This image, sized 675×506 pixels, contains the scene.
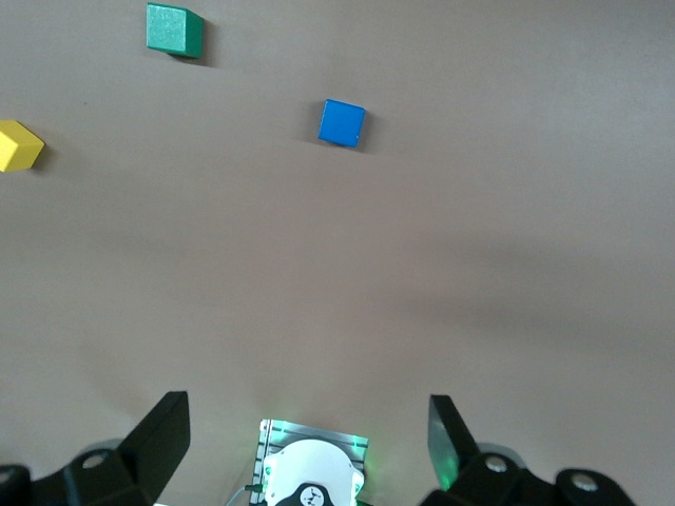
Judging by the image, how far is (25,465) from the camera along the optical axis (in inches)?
31.58

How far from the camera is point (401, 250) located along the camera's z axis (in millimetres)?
616

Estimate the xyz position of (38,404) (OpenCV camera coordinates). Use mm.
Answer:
(-560, 278, 751)

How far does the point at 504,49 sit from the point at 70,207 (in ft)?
2.17

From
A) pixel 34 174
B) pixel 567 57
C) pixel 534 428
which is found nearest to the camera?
pixel 567 57

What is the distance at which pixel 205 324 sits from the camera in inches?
26.59

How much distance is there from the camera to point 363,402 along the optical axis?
70.9 cm

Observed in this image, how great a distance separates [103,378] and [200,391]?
17.7 centimetres

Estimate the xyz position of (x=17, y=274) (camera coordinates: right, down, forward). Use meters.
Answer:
(-0.531, 0.033, 0.665)

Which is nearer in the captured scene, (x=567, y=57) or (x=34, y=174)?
(x=567, y=57)

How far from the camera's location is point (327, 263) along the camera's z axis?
0.63 metres

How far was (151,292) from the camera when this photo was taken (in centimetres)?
66.2

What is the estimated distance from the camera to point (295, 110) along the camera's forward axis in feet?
1.83

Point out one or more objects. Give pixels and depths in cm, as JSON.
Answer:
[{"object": "blue block", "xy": [342, 122], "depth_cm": 51.0}]

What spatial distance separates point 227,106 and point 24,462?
80.6cm

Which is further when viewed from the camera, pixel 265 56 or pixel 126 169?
pixel 126 169

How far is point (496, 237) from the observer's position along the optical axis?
0.60m

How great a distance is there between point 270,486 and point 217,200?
0.48 meters
